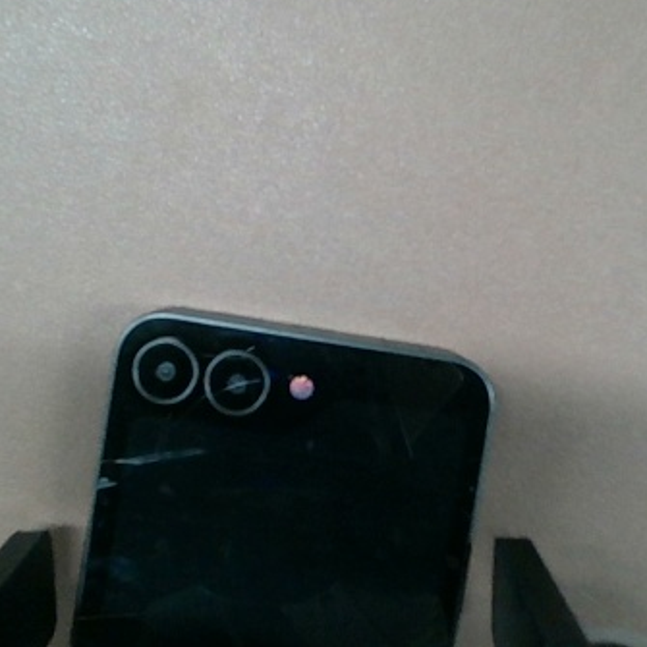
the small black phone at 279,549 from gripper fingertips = 2.2 cm
